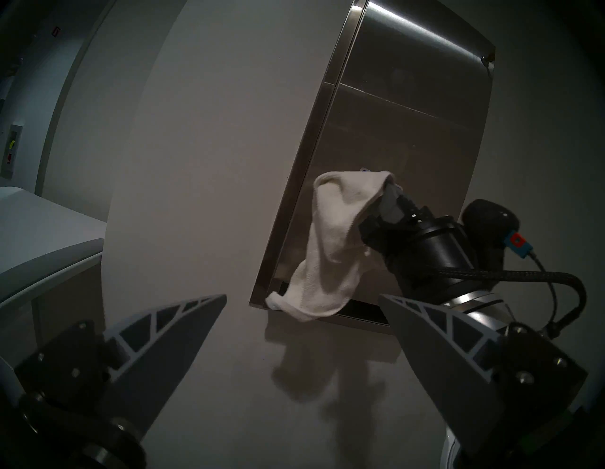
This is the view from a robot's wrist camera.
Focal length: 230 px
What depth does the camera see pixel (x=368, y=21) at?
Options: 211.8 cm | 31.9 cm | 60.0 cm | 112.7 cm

31.9 cm

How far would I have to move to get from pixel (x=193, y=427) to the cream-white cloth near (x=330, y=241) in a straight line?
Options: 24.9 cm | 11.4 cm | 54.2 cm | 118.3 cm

54.2 cm

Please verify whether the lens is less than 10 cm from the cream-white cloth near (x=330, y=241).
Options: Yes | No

No

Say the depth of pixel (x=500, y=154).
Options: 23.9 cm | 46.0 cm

46.0 cm

